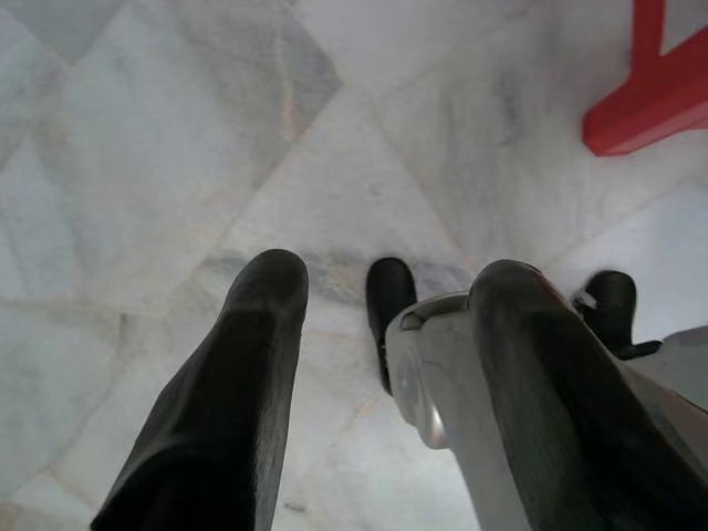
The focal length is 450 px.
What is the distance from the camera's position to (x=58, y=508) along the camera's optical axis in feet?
2.354

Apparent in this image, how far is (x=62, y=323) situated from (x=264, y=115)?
0.444 metres

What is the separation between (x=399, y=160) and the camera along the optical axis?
25.18 inches

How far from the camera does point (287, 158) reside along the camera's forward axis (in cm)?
64.9

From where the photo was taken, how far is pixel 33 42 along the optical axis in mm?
667

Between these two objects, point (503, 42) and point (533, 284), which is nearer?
point (533, 284)

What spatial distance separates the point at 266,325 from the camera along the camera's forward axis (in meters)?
0.073

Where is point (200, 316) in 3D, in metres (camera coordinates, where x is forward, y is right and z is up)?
(0.676, -0.233, -0.074)

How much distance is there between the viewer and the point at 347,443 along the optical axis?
67.0cm

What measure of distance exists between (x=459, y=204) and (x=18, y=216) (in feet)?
2.176

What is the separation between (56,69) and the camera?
66.7 centimetres

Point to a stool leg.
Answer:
[654,104]

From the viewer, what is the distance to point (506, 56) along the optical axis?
622mm

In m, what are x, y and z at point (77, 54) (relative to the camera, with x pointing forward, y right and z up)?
(0.663, -0.412, 0.315)

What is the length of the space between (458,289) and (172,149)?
18.28 inches

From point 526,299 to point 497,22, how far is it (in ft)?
2.161

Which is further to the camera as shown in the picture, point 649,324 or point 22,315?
point 22,315

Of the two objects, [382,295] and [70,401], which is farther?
[70,401]
